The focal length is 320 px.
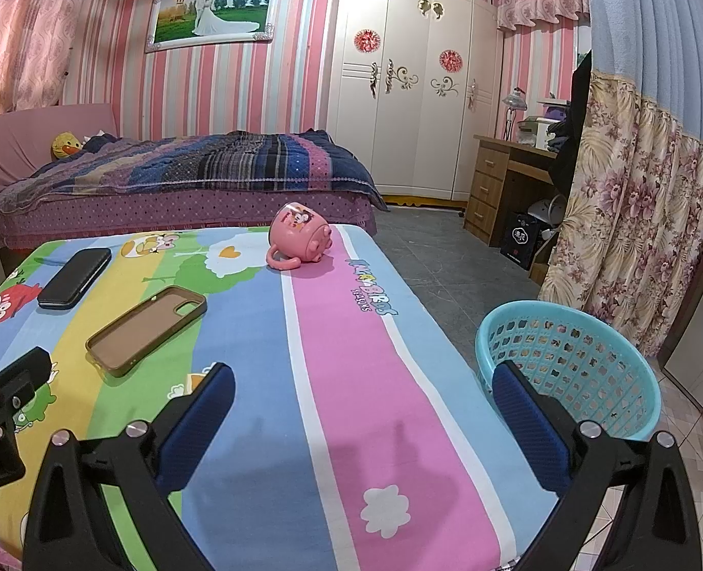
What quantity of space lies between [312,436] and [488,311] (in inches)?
49.73

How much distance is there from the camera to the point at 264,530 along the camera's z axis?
0.147 m

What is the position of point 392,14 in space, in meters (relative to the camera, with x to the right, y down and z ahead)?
(0.312, -2.204, 1.836)

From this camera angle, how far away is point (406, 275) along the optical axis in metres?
1.533

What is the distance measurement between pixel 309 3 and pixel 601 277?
126.97 inches

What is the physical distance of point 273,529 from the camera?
149mm

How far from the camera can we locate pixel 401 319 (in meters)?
0.354

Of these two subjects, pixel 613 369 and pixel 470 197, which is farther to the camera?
pixel 470 197

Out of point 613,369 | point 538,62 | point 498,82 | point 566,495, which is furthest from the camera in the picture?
point 498,82

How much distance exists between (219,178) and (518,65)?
8.780 ft

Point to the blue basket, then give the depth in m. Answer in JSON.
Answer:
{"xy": [573, 369], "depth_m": 0.367}

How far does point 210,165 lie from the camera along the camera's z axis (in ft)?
3.506

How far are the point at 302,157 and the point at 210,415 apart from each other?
1.217 metres

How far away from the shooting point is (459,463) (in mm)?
197

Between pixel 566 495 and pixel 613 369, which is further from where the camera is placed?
pixel 613 369

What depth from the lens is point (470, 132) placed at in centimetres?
245.8

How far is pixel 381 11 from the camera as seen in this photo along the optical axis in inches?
71.42

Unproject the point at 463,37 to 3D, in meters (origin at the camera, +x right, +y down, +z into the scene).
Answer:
(0.970, -2.174, 1.999)
